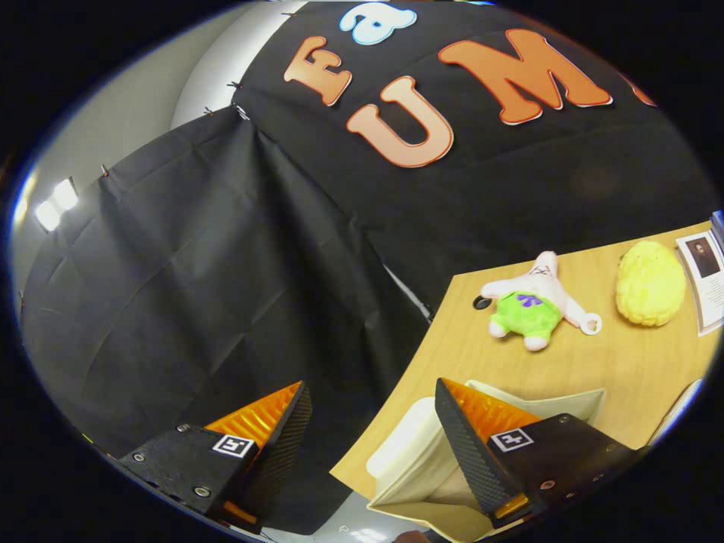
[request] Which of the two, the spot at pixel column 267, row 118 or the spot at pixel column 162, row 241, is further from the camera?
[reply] the spot at pixel column 267, row 118
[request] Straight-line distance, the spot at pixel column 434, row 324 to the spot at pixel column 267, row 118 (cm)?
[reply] 112.9cm
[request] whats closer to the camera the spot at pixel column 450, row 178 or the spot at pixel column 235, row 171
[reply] the spot at pixel column 450, row 178
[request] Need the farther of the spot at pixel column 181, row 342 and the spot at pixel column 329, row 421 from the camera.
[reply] the spot at pixel column 329, row 421
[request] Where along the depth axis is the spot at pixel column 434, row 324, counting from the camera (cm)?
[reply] 66.7cm
